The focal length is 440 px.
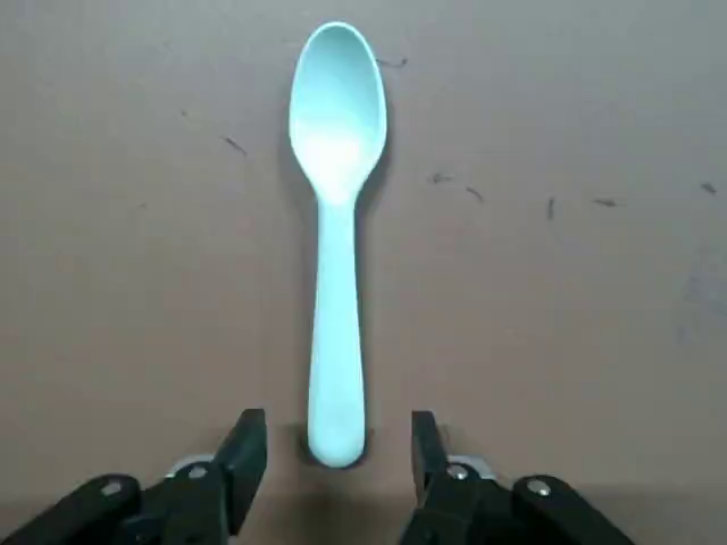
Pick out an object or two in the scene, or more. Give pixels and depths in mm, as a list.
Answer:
- small pale spoon (335, 237): 154 mm

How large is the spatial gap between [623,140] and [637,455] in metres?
0.12

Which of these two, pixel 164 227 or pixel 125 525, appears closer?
pixel 125 525

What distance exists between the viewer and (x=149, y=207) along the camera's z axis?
16.1 centimetres

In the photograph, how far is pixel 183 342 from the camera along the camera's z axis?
0.552ft

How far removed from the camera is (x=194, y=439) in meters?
0.17

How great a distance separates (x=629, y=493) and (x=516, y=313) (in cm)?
8.7

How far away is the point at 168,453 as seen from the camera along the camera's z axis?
176 mm

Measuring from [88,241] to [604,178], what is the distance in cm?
19.0

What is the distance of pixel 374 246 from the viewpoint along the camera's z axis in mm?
161

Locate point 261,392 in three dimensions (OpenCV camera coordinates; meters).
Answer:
(-0.040, 0.046, 0.170)

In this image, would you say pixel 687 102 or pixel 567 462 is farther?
pixel 567 462

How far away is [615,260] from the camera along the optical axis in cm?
15.8

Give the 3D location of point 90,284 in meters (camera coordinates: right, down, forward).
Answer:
(-0.105, 0.004, 0.166)

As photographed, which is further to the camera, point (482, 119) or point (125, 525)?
point (482, 119)

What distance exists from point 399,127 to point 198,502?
0.415ft

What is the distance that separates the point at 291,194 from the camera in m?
0.16

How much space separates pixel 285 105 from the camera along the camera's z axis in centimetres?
15.4
